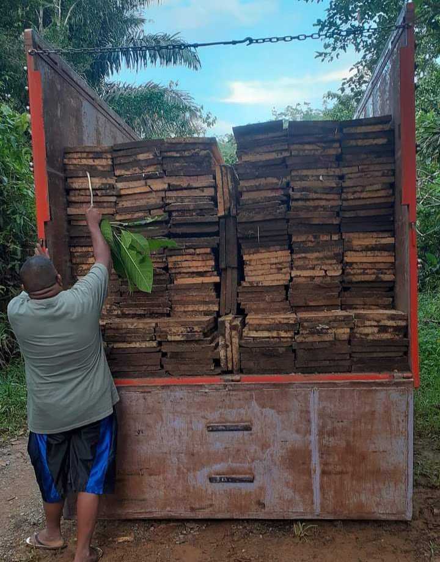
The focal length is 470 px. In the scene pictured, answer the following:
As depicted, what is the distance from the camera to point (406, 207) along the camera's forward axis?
112 inches

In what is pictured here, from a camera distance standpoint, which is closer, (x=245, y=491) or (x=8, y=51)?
(x=245, y=491)

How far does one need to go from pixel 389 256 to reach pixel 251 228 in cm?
95

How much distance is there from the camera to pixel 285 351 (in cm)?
300

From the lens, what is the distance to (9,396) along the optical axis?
18.0ft

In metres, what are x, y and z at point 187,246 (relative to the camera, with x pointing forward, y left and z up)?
(3.27, 0.23, 0.24)

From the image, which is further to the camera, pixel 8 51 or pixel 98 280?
pixel 8 51

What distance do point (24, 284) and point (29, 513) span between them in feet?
6.33

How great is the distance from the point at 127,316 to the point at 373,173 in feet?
6.39

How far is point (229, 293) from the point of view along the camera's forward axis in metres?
3.34

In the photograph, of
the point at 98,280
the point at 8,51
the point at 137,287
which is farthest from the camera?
the point at 8,51

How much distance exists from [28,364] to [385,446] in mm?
2215

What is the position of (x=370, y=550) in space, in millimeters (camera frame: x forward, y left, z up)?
(2842, -915, -1634)

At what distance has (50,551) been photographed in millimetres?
2951

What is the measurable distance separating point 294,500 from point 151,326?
1.43 m

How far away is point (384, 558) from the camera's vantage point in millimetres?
2768

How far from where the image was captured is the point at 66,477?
284cm

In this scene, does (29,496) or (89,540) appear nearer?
(89,540)

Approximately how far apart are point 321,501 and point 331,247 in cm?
164

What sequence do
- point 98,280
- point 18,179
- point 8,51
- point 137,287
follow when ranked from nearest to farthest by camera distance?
1. point 98,280
2. point 137,287
3. point 18,179
4. point 8,51

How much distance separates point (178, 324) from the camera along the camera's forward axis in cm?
306

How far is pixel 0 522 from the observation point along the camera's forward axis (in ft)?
11.0

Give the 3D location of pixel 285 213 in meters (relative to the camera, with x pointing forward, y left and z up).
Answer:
(3.19, -0.45, 0.46)
